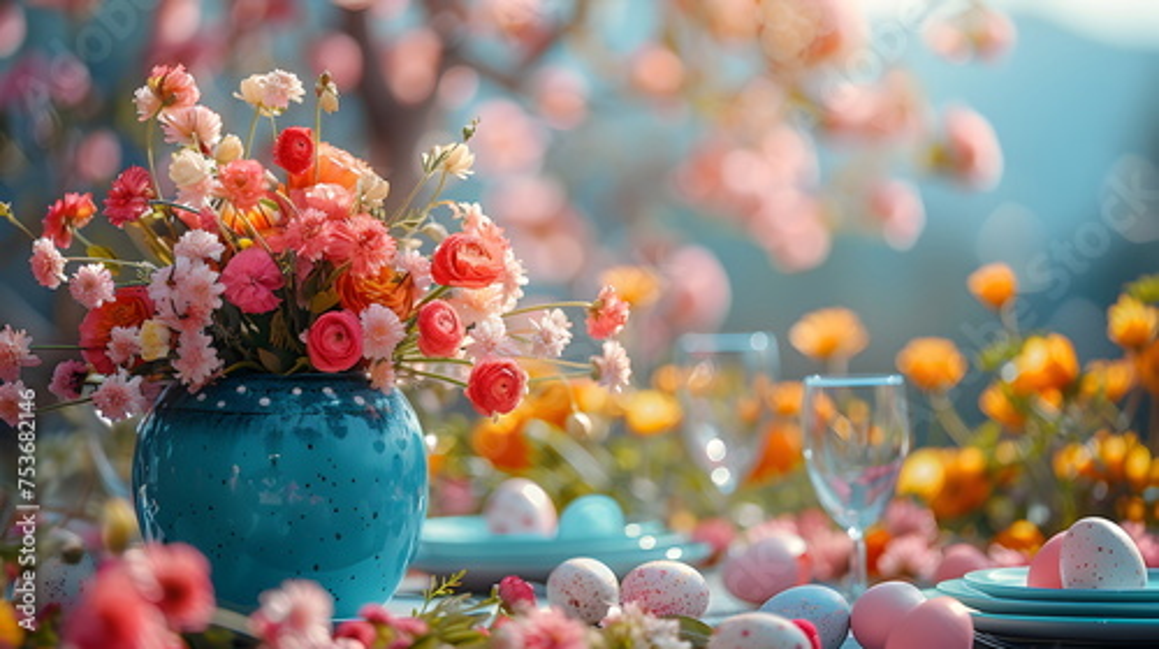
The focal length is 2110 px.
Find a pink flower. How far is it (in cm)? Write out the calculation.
Pixel: (175, 582)
Edges: (142, 548), (207, 624)
Apparent span = √((207 - 142)² + (624 - 548)²) = 100 px
Physical span ≈ 4.5 cm
Distance from the camera = focal length × physical span / apparent span = 2110 × 4.5 / 100 = 95.0 cm
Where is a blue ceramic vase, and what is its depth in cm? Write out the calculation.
Pixel: (286, 483)
Edges: (135, 457), (425, 508)
Apparent span = √((425 - 135)² + (508 - 457)²) = 294 px
Physical span ≈ 18.4 cm
Distance from the camera = focal length × physical span / apparent span = 2110 × 18.4 / 294 = 132.1 cm
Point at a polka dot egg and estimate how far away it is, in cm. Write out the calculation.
Pixel: (666, 589)
Edges: (622, 585), (708, 594)
Apparent span = √((708 - 622)² + (594 - 585)²) = 86 px
Physical span ≈ 5.6 cm
Distance from the camera = focal length × physical span / apparent span = 2110 × 5.6 / 86 = 137.4 cm
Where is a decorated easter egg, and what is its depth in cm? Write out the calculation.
Pixel: (766, 569)
Edges: (724, 582), (803, 552)
Apparent span = √((803 - 724)² + (582 - 552)²) = 85 px
Physical span ≈ 6.2 cm
Distance from the camera = focal length × physical span / apparent span = 2110 × 6.2 / 85 = 153.9 cm
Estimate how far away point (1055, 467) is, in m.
1.811
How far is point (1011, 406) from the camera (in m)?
1.868
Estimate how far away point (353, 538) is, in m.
1.332
